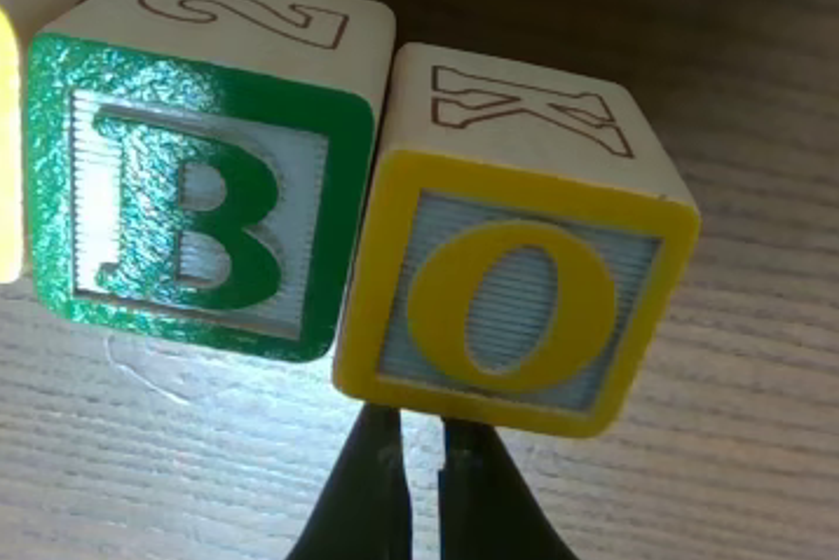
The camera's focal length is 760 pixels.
The arm nudges the yellow-faced wooden cube seen at 530,233 directly toward the green block seen at 198,158. In which image direction does the yellow-faced wooden cube seen at 530,233 move, right or left?

left

Which direction, right or left from the camera's perspective, does the green block seen at 198,158 travel if someone pushes it directly away from the yellow-faced wooden cube seen at 530,233?

left

